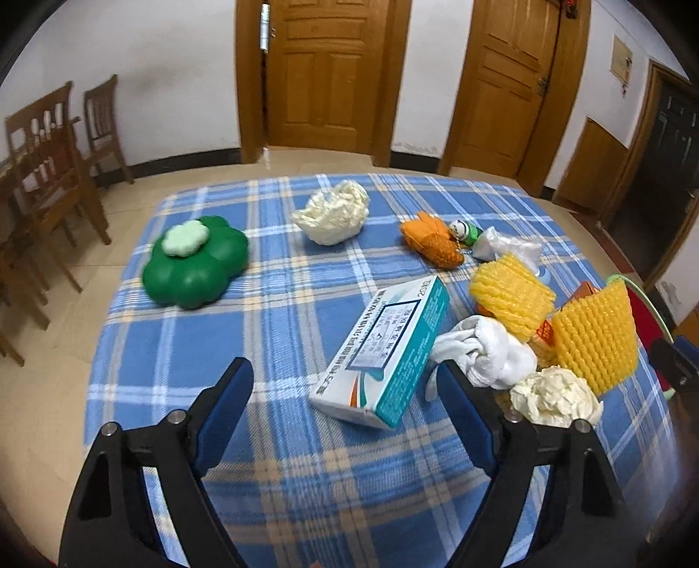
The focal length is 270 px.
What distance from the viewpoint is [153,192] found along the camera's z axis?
1.375 metres

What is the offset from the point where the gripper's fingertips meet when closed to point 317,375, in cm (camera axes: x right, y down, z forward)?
(-1.7, 1.6, 2.2)

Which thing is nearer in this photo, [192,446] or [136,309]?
[192,446]

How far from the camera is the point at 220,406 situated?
7.7cm

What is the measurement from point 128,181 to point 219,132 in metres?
0.886

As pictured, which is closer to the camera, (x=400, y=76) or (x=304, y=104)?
(x=400, y=76)

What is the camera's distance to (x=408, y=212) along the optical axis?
10.88 inches

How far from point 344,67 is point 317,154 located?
2.186 ft

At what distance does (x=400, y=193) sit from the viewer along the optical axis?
11.95 inches

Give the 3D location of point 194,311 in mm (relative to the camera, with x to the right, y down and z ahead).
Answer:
(-111, 16, 173)

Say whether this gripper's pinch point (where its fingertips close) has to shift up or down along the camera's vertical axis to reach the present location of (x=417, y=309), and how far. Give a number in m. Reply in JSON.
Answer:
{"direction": "up", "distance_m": 0.024}

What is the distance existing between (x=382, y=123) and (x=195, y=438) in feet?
5.786

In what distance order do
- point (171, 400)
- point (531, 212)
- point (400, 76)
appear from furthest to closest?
1. point (400, 76)
2. point (531, 212)
3. point (171, 400)

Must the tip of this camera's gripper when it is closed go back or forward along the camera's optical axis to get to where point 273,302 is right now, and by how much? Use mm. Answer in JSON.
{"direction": "forward", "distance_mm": 54}

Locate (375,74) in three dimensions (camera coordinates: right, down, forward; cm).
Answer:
(19.0, -137.5, 130.9)

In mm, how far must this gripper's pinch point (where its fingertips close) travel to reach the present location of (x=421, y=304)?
47

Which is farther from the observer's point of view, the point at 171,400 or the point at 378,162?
the point at 378,162

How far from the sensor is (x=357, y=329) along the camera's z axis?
0.157 metres

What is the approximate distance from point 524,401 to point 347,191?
0.206 m

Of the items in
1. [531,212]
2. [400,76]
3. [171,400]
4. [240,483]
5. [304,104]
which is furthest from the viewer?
[304,104]

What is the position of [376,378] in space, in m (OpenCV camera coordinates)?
(0.013, 0.038, 0.110)

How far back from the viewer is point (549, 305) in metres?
0.146

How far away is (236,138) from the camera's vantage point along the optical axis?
4.775ft

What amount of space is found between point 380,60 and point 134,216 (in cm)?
178.6

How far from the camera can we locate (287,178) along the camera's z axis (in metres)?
0.309

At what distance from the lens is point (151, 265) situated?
163 mm

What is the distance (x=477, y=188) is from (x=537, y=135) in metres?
2.103
